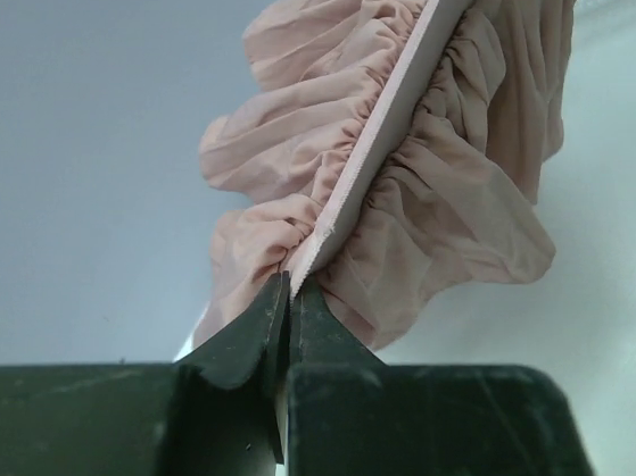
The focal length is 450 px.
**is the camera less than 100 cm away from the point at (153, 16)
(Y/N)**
Y

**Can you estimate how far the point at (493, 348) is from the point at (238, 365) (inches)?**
17.8 in

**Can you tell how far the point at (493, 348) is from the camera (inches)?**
18.6 in

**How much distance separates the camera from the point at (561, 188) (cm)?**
50.6 cm

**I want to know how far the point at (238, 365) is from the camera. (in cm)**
7.6 cm

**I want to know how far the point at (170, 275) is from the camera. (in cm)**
71.9 cm

